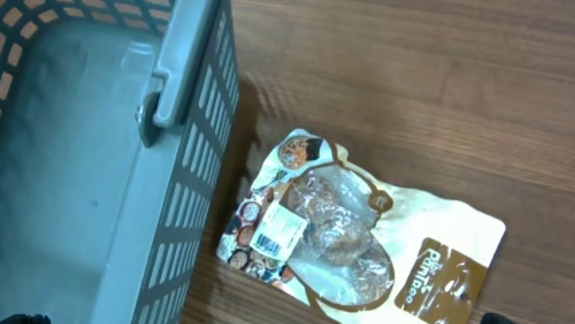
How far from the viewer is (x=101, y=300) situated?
151 millimetres

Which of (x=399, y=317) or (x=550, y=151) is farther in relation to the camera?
(x=550, y=151)

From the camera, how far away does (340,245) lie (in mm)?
401

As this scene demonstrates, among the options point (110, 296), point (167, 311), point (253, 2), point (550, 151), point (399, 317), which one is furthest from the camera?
point (253, 2)

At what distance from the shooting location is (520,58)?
45.2 centimetres

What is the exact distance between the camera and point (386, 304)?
0.391 meters

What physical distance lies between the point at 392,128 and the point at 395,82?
4.8cm

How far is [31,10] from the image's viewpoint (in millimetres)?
418

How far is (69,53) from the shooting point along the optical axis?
17.75 inches

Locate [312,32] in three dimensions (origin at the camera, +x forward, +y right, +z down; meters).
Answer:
(0.469, 0.025, -0.135)

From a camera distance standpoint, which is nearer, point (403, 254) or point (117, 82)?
point (403, 254)

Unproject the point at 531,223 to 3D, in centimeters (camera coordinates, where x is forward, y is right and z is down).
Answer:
(42.0, 22.8, 5.8)

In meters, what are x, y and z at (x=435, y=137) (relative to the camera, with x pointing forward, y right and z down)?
(0.440, 0.145, -0.023)

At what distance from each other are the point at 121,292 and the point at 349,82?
0.353 m

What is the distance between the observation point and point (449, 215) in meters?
0.405

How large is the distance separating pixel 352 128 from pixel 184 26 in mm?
300

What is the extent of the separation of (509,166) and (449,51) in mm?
128

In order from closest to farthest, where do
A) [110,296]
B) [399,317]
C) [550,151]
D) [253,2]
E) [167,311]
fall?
[110,296] → [167,311] → [399,317] → [550,151] → [253,2]

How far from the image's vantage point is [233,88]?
363mm

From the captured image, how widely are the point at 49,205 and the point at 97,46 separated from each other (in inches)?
6.80

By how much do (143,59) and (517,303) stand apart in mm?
433

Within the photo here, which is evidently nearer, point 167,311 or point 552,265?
point 167,311

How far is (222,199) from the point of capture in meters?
0.439
